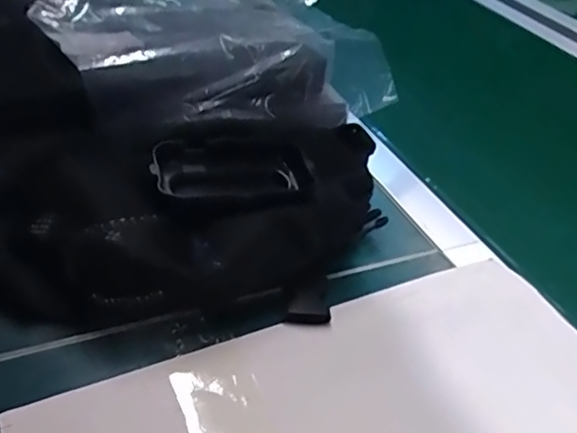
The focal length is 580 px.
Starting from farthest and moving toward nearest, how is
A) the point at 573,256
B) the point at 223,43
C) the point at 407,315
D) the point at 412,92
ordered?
the point at 412,92, the point at 573,256, the point at 223,43, the point at 407,315

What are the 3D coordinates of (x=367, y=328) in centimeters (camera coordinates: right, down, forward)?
(5.1, 7.3, 37.6)

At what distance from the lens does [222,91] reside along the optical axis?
1.462 ft

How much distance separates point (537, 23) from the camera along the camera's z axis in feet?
3.654

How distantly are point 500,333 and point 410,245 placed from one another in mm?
97

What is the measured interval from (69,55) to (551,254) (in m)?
0.950

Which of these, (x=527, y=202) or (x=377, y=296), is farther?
(x=527, y=202)

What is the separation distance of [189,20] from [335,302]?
30.9 centimetres

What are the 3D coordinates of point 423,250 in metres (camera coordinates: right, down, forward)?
(0.105, 0.026, 0.449)

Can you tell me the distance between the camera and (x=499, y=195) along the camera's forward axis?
46.08 inches

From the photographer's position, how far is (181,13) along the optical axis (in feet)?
1.759

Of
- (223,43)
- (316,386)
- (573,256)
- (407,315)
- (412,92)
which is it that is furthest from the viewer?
(412,92)

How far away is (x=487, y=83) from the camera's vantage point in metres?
1.173

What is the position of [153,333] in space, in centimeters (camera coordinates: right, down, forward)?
(-8.3, 7.2, 35.6)

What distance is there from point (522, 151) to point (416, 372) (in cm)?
86.9

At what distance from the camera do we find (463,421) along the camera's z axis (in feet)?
1.107

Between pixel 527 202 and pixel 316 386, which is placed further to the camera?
pixel 527 202

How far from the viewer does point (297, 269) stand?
407 millimetres

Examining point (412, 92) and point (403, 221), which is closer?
point (403, 221)

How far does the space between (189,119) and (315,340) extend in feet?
0.658

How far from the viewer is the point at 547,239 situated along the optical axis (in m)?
1.112

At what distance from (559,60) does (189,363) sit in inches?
39.14

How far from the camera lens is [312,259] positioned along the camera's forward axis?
1.354ft
